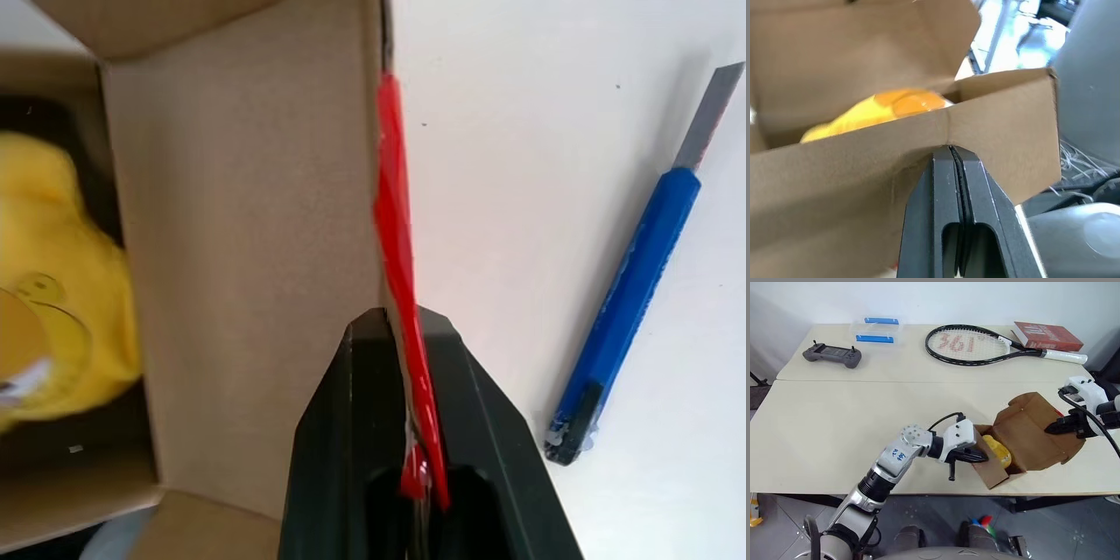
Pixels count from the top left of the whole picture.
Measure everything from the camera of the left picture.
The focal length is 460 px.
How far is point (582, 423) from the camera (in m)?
0.187
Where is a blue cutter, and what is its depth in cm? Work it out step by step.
Position in the image: (634, 314)
Edges: (558, 464), (726, 66)
Size in pixels = sqrt((726 - 558)^2 + (464 - 66)^2) = 432 px
Actual size: about 17.5 cm
Depth = focal length * actual size / size in pixels = 460 * 17.5 / 432 = 18.6 cm
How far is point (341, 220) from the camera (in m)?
0.110
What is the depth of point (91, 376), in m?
0.152
